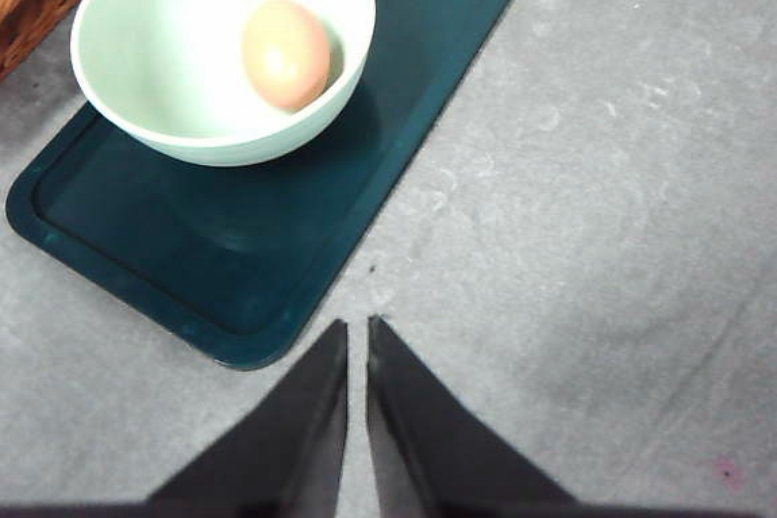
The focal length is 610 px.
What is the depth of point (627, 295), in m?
0.264
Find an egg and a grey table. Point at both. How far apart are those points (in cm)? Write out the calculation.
Egg: at (287, 53), depth ≈ 28.3 cm
Grey table: at (615, 207), depth ≈ 28.2 cm
Offset across the image ≈ 16.7 cm
Depth offset = 28.3 - 28.2 = 0.1 cm
Straight-line distance = √(offset across the image² + depth offset²) = √(16.7² + 0.1²) = 16.7 cm
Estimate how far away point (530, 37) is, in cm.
32.8
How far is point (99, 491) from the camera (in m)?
0.244
